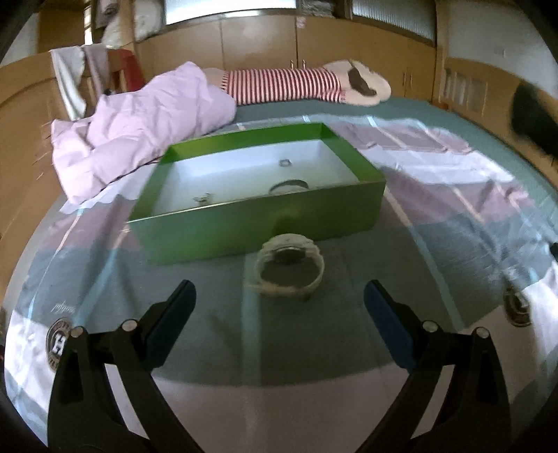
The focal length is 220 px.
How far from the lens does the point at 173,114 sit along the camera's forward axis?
441 mm

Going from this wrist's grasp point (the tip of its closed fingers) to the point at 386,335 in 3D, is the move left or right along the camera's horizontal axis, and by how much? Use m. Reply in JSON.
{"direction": "right", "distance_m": 0.048}

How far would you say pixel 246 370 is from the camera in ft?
0.466

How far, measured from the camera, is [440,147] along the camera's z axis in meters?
0.455

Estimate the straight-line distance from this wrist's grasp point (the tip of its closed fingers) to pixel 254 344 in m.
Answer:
0.078

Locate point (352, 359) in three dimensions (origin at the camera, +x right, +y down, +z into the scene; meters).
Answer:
(0.060, 0.114, 0.142)

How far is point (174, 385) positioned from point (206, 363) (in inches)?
1.52

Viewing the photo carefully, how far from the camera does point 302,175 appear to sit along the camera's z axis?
343 mm

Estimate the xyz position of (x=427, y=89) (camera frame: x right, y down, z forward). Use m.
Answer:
(1.066, -0.942, 1.038)

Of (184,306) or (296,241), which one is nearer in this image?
(184,306)

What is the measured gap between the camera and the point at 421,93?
3.473ft

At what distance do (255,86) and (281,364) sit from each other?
0.915m

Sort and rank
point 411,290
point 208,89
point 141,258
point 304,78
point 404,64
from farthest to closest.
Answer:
point 404,64 → point 304,78 → point 208,89 → point 141,258 → point 411,290

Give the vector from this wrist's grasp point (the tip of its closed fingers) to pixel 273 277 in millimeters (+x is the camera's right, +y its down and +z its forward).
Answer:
(-5, 22, 79)

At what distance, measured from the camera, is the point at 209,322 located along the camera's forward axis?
0.174 meters

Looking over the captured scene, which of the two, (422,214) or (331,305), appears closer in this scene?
(331,305)

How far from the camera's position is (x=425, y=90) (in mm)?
1046

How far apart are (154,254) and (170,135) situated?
35.7cm

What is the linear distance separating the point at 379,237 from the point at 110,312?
0.329 meters

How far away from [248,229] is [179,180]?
206 mm

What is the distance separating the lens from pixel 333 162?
0.328 meters

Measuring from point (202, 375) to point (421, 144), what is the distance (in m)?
0.643

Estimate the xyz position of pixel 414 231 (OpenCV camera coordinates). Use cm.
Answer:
(17.7, 1.3, 24.0)

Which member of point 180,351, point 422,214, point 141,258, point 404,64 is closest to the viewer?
point 180,351

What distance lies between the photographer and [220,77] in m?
0.729

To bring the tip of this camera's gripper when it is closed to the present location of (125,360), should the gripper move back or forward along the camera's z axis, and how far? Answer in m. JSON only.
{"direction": "back", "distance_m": 0.086}

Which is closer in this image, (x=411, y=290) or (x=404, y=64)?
(x=411, y=290)
